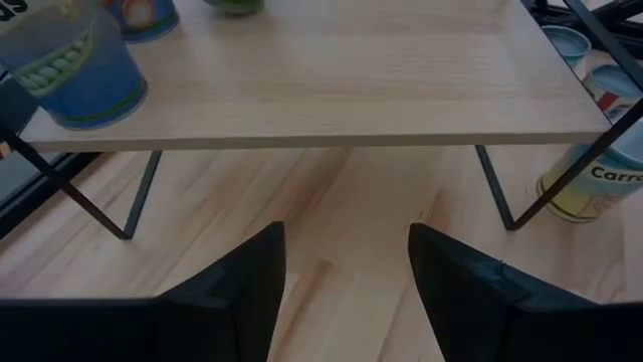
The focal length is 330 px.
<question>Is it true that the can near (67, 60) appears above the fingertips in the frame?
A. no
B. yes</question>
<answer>B</answer>
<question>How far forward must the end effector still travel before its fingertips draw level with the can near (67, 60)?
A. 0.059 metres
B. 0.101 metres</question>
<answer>B</answer>
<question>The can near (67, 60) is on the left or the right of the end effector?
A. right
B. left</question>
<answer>B</answer>
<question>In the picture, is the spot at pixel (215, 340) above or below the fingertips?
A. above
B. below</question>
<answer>B</answer>
